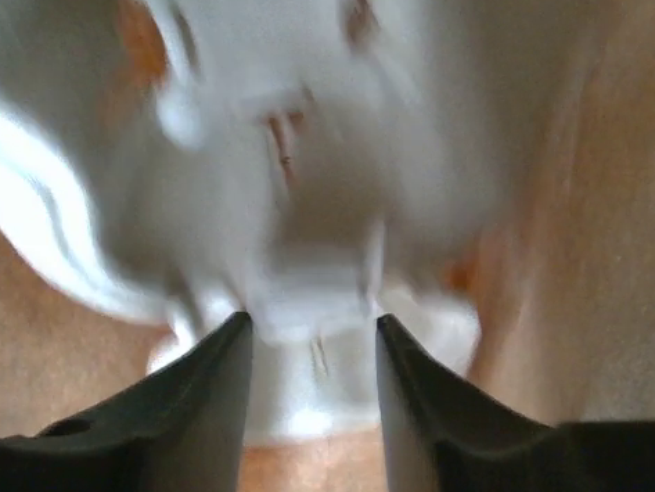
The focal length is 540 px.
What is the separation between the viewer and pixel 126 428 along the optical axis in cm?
7.1

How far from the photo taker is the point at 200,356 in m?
0.105

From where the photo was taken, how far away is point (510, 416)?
0.076m

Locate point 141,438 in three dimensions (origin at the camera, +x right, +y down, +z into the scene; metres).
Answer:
(-0.022, 0.023, 0.065)

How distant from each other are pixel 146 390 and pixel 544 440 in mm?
70

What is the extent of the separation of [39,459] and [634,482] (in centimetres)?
4.3

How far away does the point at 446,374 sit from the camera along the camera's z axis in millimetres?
95

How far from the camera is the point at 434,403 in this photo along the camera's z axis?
0.082 meters

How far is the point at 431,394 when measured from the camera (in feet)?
0.282

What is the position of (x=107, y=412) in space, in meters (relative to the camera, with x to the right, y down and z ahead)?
(-0.033, 0.025, 0.080)

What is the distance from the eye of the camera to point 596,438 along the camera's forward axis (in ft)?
0.107

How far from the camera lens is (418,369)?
0.098m

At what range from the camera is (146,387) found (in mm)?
91

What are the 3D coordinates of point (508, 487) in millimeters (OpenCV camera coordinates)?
(15, 20, 45)
